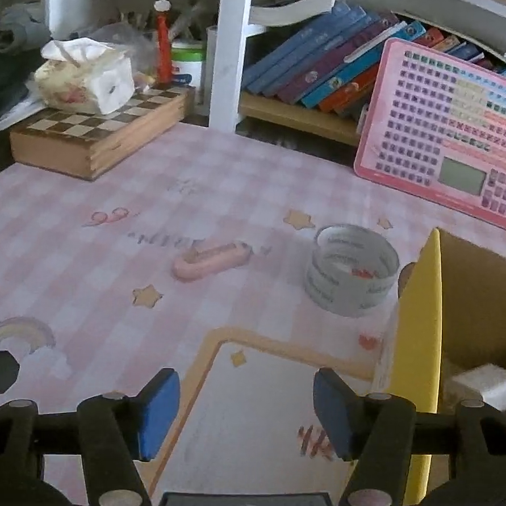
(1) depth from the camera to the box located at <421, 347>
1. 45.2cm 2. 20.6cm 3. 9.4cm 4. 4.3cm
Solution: 2
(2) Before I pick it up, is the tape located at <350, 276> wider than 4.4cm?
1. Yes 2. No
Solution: 1
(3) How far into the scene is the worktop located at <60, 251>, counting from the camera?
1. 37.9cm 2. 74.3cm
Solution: 1
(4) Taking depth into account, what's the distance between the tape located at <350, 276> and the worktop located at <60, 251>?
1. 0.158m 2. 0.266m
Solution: 2
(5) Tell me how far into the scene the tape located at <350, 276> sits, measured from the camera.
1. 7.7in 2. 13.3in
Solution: 2
